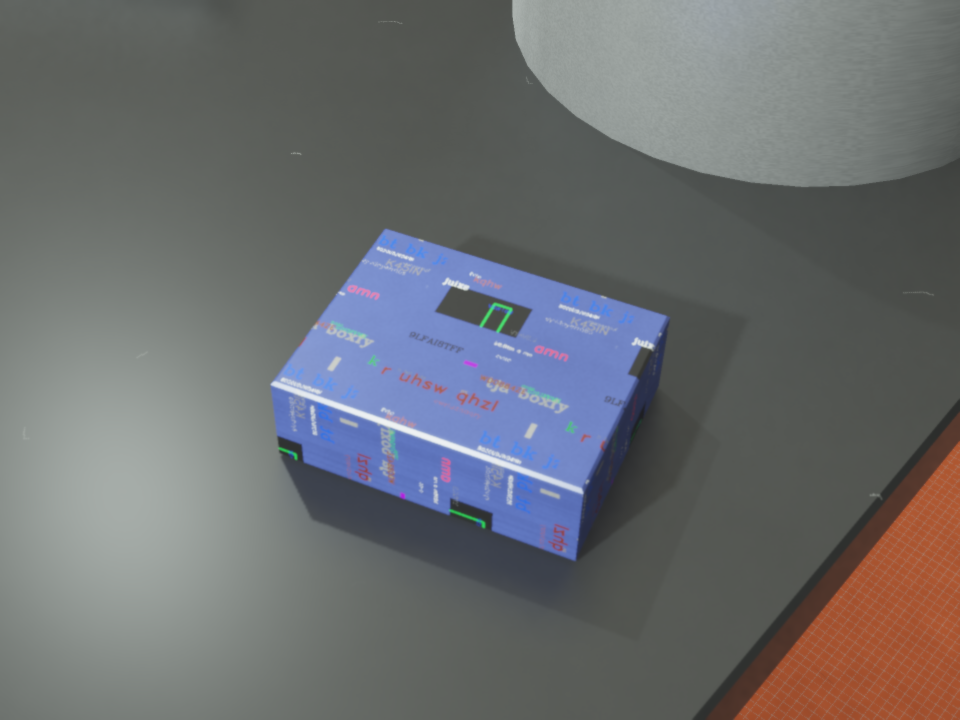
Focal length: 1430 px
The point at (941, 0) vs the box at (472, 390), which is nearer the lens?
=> box at (472, 390)
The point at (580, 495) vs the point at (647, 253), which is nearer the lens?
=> point at (580, 495)
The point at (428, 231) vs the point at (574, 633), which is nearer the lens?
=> point at (574, 633)
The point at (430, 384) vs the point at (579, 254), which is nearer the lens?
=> point at (430, 384)
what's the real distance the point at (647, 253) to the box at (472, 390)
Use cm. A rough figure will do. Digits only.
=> 11
